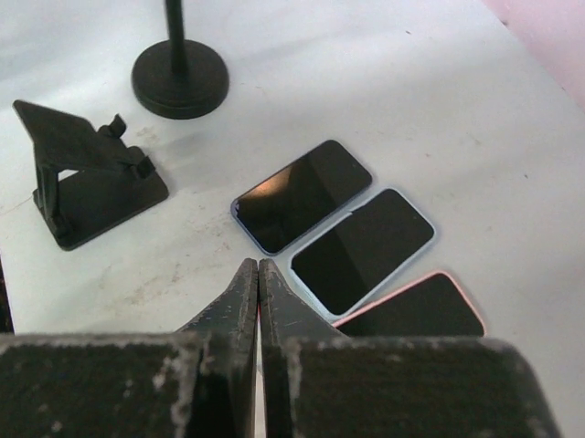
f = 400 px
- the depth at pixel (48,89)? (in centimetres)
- 42.0 centimetres
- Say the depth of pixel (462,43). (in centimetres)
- 57.2 centimetres
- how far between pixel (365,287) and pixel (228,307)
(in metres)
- 0.295 metres
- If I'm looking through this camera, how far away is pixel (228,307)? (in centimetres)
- 9.5 centimetres
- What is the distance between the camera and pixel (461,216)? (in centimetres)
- 44.3 centimetres
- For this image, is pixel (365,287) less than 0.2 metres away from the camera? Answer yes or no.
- no
